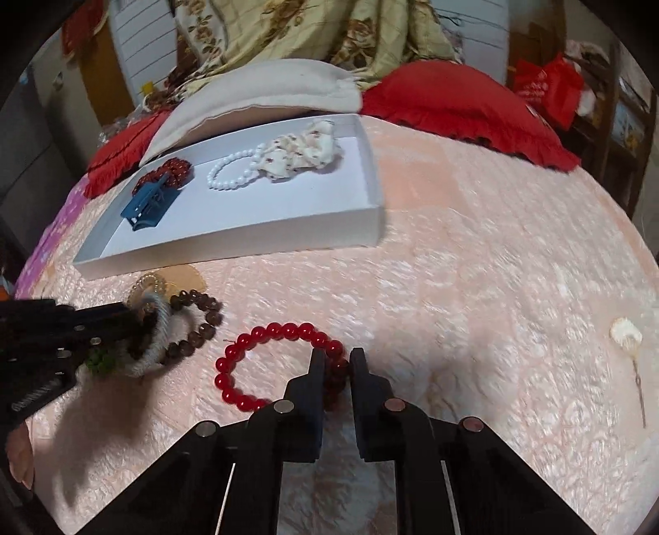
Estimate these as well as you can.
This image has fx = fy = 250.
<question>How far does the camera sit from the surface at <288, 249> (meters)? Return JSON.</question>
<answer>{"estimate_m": 0.17}</answer>
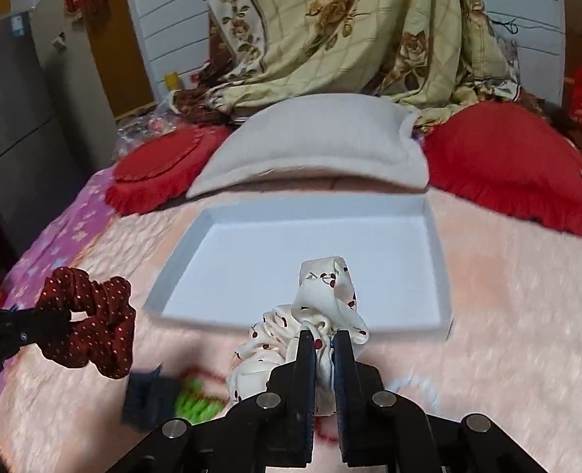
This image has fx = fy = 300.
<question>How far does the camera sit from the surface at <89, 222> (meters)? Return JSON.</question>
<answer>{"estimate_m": 0.65}</answer>
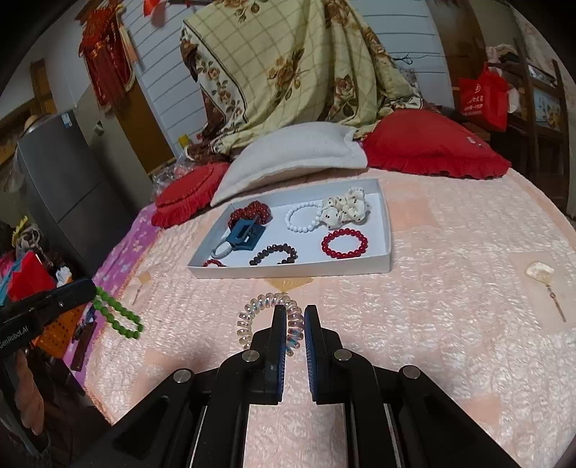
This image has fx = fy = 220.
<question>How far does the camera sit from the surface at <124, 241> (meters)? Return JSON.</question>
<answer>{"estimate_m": 0.75}</answer>
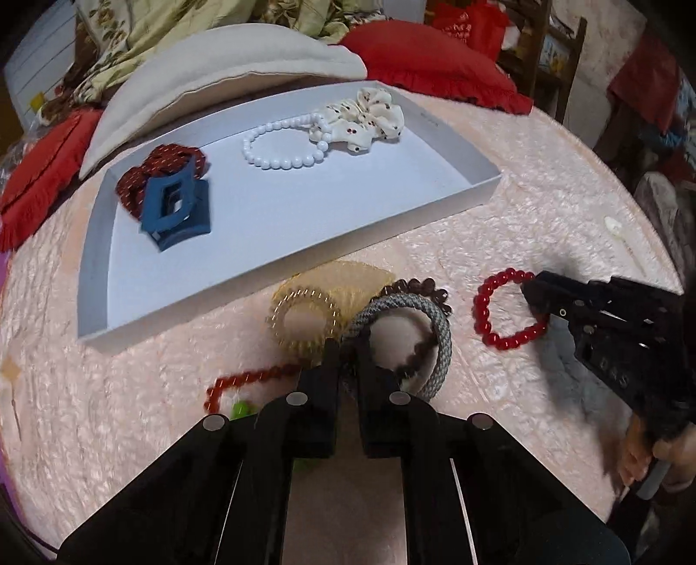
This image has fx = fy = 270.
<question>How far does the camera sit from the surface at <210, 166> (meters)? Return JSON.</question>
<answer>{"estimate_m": 0.21}</answer>
